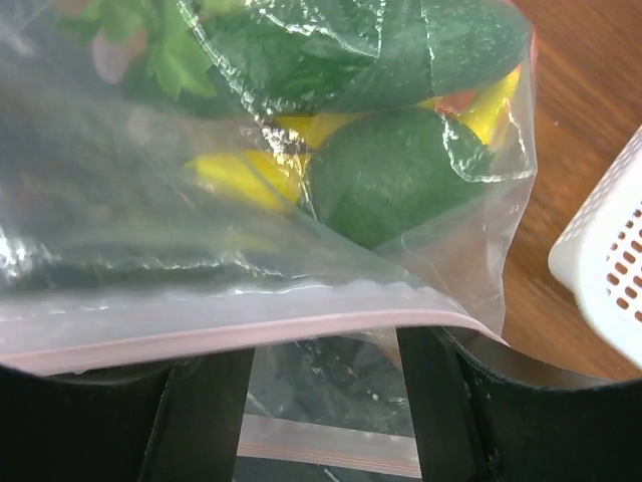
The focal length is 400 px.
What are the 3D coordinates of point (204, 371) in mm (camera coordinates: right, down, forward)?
(-28, 27, 87)

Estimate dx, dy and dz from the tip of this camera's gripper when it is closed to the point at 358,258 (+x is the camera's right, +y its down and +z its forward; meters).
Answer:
(0.020, -0.011, 0.099)

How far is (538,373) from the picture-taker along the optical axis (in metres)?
0.068

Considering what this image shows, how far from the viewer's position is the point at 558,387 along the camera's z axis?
0.047 m

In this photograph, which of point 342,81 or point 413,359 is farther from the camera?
point 342,81

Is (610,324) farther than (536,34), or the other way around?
(536,34)

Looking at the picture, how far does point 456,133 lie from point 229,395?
216 millimetres

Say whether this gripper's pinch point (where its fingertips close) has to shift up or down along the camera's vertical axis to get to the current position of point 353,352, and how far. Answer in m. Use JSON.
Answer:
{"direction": "down", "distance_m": 0.056}

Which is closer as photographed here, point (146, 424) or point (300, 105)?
point (146, 424)

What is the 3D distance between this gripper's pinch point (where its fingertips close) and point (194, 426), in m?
0.076

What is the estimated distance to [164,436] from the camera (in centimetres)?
6.6

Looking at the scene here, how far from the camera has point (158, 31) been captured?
0.784ft

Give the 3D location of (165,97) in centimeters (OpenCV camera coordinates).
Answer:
(-10.4, -9.5, 24.8)

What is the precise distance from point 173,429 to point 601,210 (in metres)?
0.192

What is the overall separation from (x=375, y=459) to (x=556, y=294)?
17.1cm

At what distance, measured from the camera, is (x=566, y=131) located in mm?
277

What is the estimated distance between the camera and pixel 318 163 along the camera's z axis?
0.252 metres

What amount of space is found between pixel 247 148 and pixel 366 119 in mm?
78

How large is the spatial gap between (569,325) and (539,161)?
0.388ft

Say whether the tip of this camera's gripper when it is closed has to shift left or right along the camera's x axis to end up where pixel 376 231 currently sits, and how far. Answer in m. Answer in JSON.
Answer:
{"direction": "right", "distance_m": 0.032}

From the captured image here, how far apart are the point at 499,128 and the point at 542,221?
72 mm

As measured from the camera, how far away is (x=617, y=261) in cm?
27.1

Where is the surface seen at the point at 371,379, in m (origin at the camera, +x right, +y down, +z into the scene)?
(0.030, 0.092, 0.275)

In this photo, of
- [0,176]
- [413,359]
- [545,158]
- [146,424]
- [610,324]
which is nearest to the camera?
[146,424]

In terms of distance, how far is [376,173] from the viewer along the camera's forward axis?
9.73 inches

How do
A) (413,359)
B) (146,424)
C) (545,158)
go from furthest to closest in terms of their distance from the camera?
(545,158), (413,359), (146,424)

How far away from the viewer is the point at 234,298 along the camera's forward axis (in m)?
0.126
